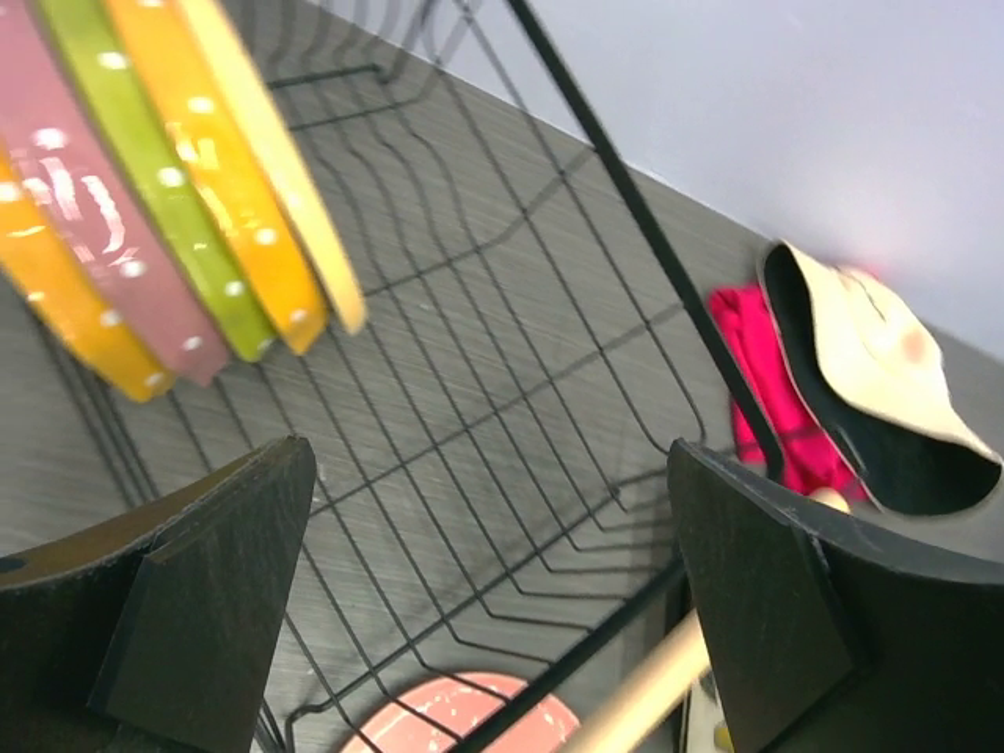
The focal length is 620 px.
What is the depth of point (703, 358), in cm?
57.6
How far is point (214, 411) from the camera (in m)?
0.373
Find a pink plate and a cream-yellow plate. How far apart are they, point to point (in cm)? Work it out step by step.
Pink plate: pixel (451, 702), depth ≈ 38.5 cm
Cream-yellow plate: pixel (236, 71), depth ≈ 23.7 cm
Difference across the image ≈ 33.0 cm
Depth difference = 38.5 - 23.7 = 14.8 cm
Straight-line distance = sqrt(difference across the image^2 + depth difference^2) = sqrt(33.0^2 + 14.8^2) = 36.2 cm
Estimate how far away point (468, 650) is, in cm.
40.7
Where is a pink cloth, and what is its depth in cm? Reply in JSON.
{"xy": [813, 466], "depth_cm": 55.4}
